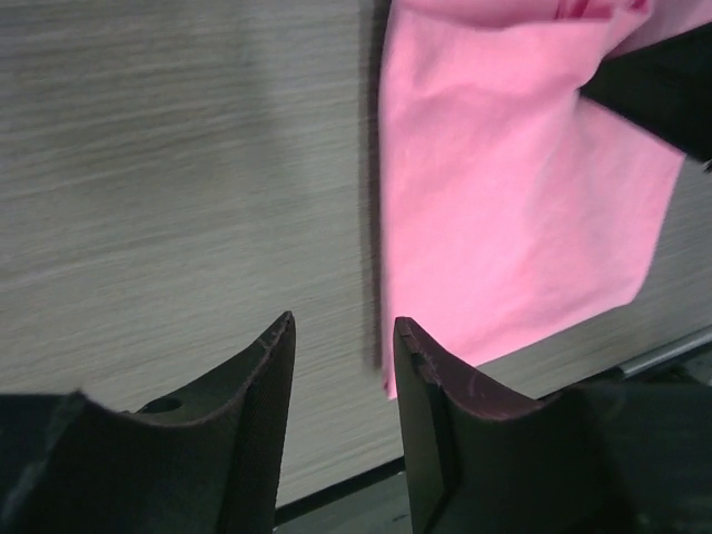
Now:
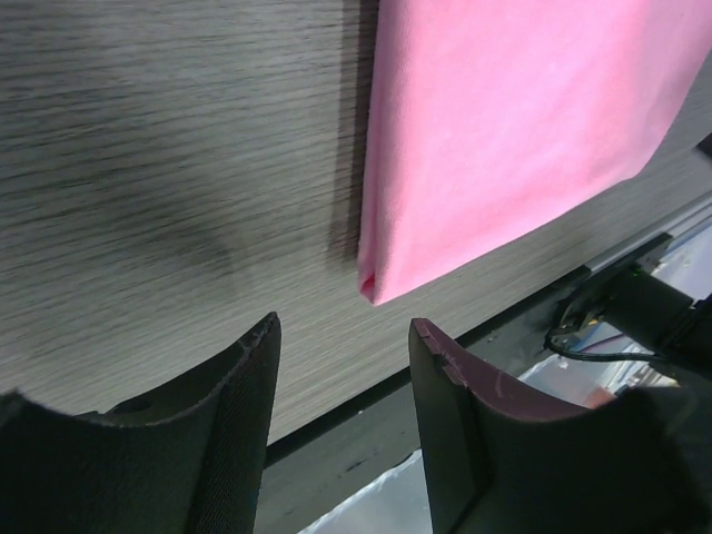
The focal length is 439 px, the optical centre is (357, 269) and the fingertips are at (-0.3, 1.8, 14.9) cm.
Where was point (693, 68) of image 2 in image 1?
[653, 225]
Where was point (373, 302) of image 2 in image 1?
[389, 394]
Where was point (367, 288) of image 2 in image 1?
[387, 386]
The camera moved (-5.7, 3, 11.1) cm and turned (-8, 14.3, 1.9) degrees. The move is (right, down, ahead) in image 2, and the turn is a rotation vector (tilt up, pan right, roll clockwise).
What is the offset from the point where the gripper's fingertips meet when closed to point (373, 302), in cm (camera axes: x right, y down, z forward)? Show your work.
Match in image 1: (389, 394)
Lens distortion: small
With the camera's turn undone = (389, 394) rotated by (8, -14.3, -1.9) degrees = (282, 331)
Parallax in x = 282 - 373 = -91 px
Pixels from centre = 282 - 357 = -75 px
Depth = (focal length * move right - pixels from centre * move ahead) / parallax = (439 * (-5.7) - (-75) * 11.1) / (-91) = (-2502.3 - (-832.5)) / (-91) = -1669.8 / (-91) = 18.3 cm
Right of the camera = (x - centre x) * depth / focal length = (373 - 357) * 18.3 / 439 = 0.7 cm
Down from the camera = (y - centre y) * depth / focal length = (302 - 269) * 18.3 / 439 = 1.4 cm
From the fingertips = (right, down, depth) - fingertips = (0.7, 1.4, 18.3) - (-0.3, 1.8, 14.9) = (1.0, -0.4, 3.4) cm
Between the fingers? no
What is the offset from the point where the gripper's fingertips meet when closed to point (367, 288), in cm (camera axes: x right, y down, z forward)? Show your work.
Match in image 1: (387, 386)
Lens distortion: small
With the camera's turn undone = (387, 386) rotated by (8, -14.3, -1.9) degrees = (280, 324)
Parallax in x = 280 - 367 = -87 px
Pixels from centre = 280 - 357 = -77 px
Depth = (focal length * move right - pixels from centre * move ahead) / parallax = (439 * (-5.7) - (-77) * 11.1) / (-87) = (-2502.3 - (-854.7)) / (-87) = -1647.6 / (-87) = 18.9 cm
Right of the camera = (x - centre x) * depth / focal length = (367 - 357) * 18.9 / 439 = 0.4 cm
Down from the camera = (y - centre y) * depth / focal length = (288 - 269) * 18.9 / 439 = 0.8 cm
From the fingertips = (right, down, depth) - fingertips = (0.4, 0.8, 18.9) - (-0.3, 1.8, 14.9) = (0.7, -1.0, 4.0) cm
Between the fingers? no
